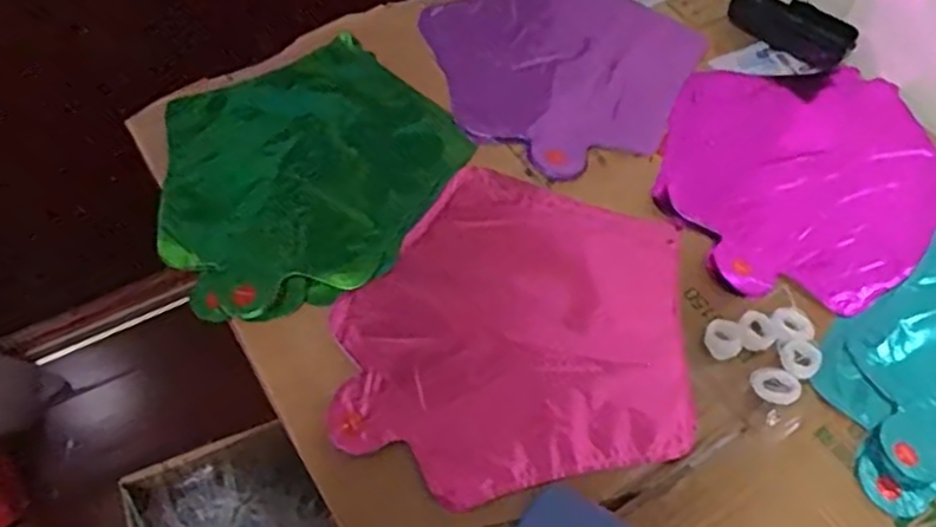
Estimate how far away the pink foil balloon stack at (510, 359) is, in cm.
50.2
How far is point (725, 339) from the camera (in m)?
0.49
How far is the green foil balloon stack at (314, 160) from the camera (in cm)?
57.6
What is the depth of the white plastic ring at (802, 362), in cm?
48.5
